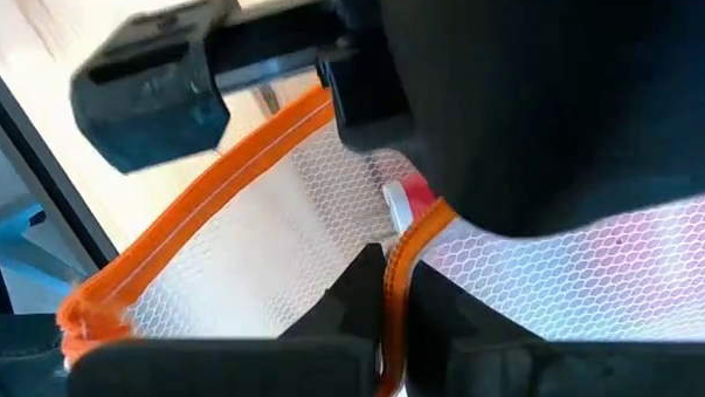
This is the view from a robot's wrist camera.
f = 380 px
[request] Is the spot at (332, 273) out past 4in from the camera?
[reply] yes
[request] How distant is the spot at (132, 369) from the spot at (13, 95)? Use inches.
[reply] Just about 8.2in.
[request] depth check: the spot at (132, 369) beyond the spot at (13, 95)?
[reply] no
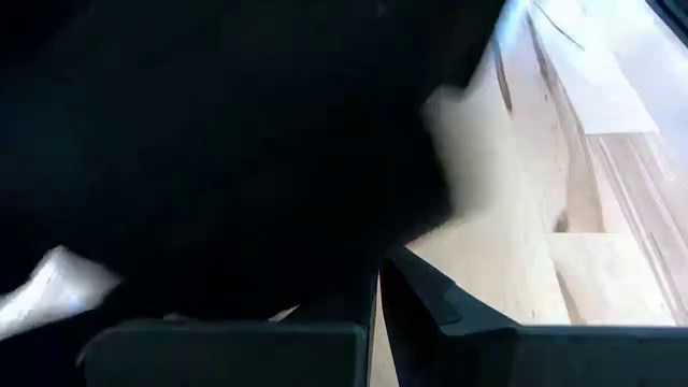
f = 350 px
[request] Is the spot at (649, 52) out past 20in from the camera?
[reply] no
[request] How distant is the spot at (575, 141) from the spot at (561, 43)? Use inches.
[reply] Just about 4.2in.
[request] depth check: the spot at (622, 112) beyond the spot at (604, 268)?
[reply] yes
